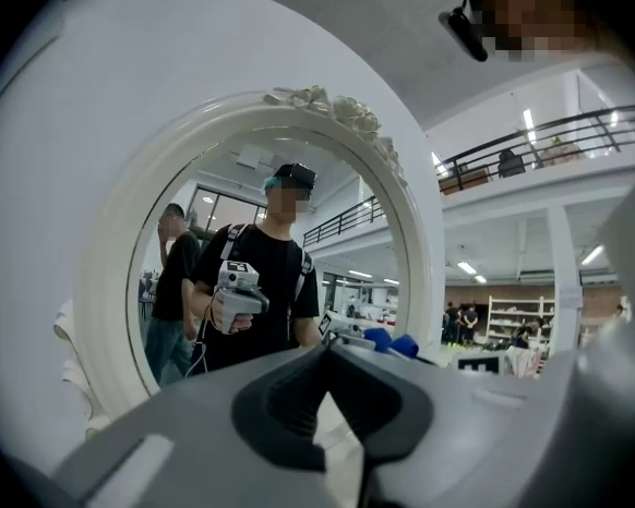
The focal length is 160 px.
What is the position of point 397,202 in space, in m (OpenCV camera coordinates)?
(0.166, -0.110, 0.317)

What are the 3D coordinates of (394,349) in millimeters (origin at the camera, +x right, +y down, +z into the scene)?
(130, 161, 237)

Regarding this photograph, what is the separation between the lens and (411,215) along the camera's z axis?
0.308 m

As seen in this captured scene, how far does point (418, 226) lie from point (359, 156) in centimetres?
18.5

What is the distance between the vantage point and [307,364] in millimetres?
80

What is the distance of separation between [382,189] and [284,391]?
0.361 meters

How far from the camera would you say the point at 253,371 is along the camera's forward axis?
0.216 feet

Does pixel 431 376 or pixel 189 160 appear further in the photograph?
pixel 189 160

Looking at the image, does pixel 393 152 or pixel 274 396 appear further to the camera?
pixel 393 152

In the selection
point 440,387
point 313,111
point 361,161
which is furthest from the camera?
point 361,161

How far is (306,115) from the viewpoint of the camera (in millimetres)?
210

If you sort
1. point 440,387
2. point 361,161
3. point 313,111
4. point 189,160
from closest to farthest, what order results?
point 440,387, point 189,160, point 313,111, point 361,161

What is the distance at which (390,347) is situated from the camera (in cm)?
24.4

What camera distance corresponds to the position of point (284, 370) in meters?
0.069

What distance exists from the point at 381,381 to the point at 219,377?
0.072 meters

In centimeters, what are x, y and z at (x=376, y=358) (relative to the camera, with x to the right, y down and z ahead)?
(3.4, 6.0, 8.1)

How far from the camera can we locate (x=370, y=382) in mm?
63

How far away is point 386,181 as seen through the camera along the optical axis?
30.5 centimetres

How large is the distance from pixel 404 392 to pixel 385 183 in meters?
0.345

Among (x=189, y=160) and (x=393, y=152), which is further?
(x=393, y=152)

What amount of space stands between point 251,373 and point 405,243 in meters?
0.356

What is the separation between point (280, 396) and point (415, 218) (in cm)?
36.1

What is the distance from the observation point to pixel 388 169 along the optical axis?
0.946ft
